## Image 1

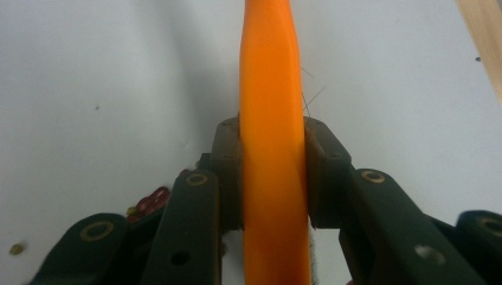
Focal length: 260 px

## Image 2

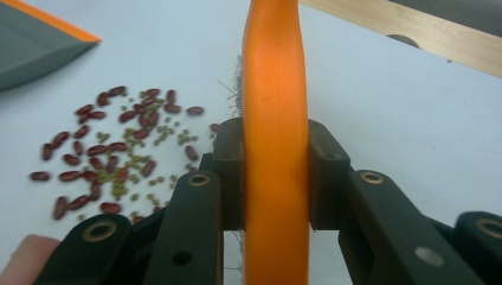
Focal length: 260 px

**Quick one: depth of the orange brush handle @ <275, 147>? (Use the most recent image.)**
73 mm

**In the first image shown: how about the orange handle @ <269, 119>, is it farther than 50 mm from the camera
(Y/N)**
Y

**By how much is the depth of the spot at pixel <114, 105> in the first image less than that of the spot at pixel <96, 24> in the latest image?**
171 mm

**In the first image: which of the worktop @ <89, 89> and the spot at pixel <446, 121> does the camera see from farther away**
the spot at pixel <446, 121>

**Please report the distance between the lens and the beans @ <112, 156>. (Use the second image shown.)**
216 mm

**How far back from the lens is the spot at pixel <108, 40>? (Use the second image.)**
289 mm

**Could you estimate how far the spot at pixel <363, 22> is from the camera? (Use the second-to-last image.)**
189 mm

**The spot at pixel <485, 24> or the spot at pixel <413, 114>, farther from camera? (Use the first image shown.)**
the spot at pixel <485, 24>

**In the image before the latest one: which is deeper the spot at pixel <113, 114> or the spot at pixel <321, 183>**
the spot at pixel <113, 114>

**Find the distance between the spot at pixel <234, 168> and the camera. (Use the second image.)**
76 mm

